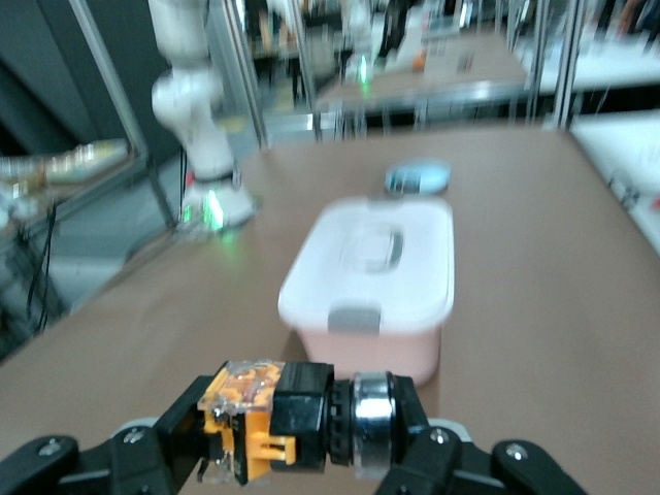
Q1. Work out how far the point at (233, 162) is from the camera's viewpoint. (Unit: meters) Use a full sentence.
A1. Measured from the camera, the point at (233, 162) is 1.077 meters away.

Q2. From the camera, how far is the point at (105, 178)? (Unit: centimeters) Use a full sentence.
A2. The distance between the lens and the point at (105, 178) is 168.0 centimeters.

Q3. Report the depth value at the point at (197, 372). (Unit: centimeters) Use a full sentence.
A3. The point at (197, 372) appears at a camera distance of 66.4 centimeters.

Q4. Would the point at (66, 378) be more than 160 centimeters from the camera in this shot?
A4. No

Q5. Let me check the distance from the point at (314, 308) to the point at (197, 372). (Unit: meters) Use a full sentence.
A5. The vector from the point at (314, 308) to the point at (197, 372) has a length of 0.279 meters.

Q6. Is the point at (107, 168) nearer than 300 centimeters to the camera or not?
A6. Yes

